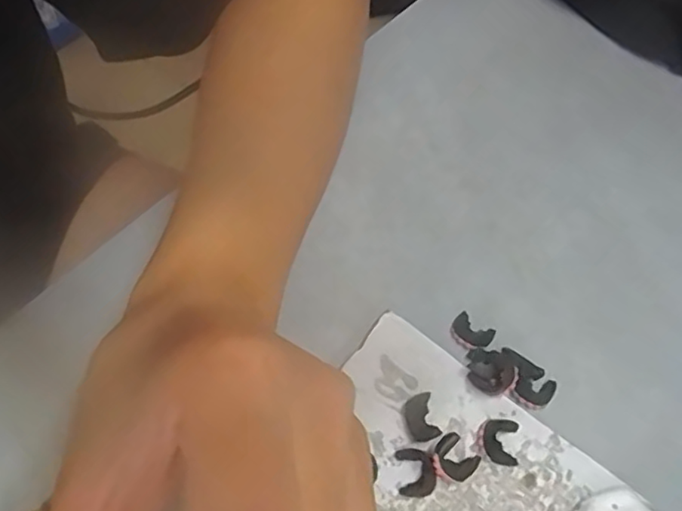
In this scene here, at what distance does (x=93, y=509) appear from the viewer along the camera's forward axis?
0.414ft

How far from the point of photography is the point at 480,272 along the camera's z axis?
0.855 feet

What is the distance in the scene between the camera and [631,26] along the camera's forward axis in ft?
1.16

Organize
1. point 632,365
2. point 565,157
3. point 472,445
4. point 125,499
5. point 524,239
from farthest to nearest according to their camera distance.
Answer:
point 565,157 → point 524,239 → point 632,365 → point 472,445 → point 125,499

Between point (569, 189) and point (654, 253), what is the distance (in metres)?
0.05

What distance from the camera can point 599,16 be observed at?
14.30 inches

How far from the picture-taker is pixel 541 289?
0.26m

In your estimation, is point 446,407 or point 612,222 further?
point 612,222

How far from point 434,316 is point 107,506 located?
0.15 m

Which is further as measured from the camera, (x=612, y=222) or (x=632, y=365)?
(x=612, y=222)

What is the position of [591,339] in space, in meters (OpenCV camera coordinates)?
(0.100, 0.034, 0.247)

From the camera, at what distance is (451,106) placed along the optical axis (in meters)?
0.32

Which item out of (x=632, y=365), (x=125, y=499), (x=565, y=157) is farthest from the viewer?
(x=565, y=157)

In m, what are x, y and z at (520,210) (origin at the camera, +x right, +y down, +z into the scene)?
(0.083, -0.021, 0.284)

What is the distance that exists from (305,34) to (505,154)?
0.378 feet

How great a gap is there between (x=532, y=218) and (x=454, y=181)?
0.129 ft

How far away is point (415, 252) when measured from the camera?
26.4cm

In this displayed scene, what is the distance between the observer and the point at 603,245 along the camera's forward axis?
0.28 metres

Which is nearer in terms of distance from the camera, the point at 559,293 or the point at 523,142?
the point at 559,293

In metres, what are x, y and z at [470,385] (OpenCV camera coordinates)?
(0.048, 0.048, 0.226)

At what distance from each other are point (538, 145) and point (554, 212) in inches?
1.62

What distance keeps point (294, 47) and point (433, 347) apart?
13.5cm

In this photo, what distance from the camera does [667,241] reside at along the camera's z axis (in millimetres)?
281
